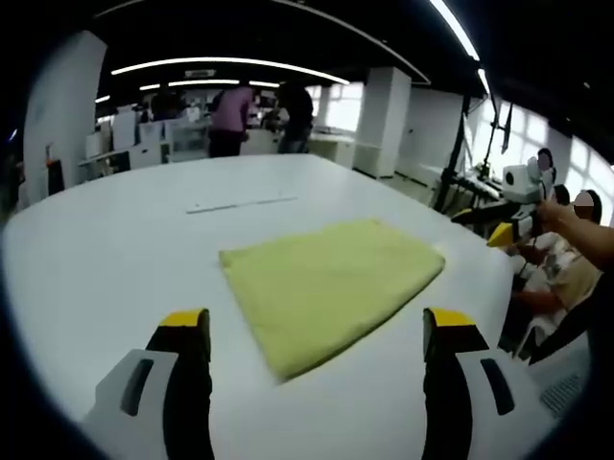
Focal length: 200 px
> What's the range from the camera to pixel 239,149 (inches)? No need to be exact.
~76 in
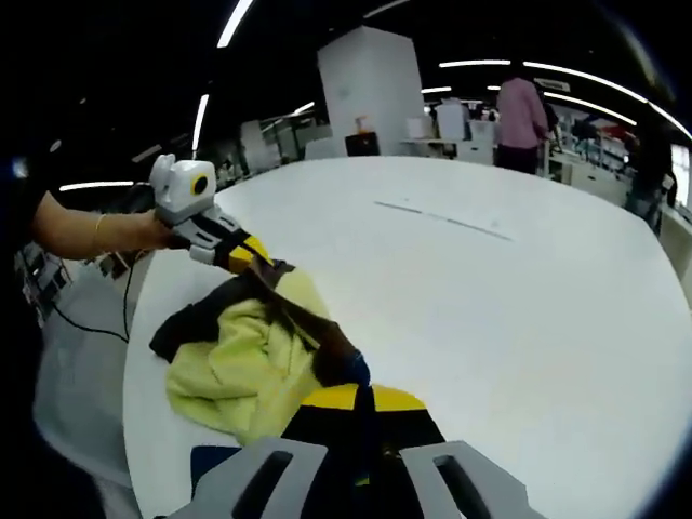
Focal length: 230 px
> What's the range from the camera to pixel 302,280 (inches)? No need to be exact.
~9 in
